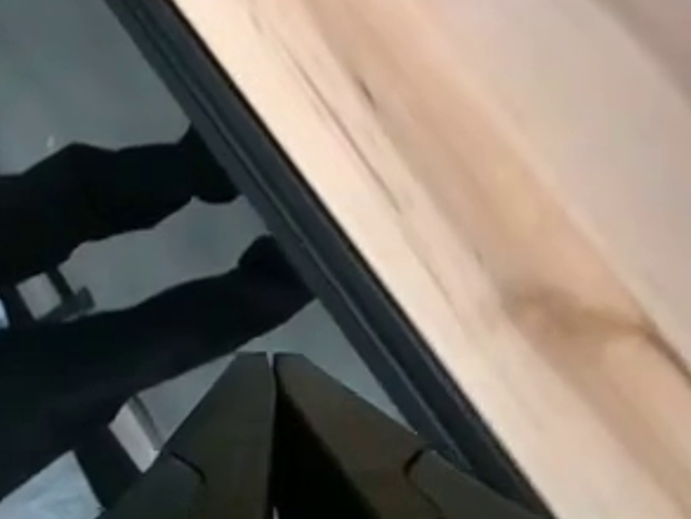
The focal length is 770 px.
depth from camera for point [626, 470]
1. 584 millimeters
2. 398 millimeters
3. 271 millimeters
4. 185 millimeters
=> 4. 185 millimeters
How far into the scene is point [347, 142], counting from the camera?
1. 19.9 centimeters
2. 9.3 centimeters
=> 1. 19.9 centimeters
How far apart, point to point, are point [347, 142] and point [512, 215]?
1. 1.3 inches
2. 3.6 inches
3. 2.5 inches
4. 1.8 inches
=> 4. 1.8 inches
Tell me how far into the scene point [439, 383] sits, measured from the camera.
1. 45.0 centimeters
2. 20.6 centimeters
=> 2. 20.6 centimeters
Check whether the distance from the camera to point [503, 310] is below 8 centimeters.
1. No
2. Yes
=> 1. No
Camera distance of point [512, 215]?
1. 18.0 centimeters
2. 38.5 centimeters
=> 1. 18.0 centimeters
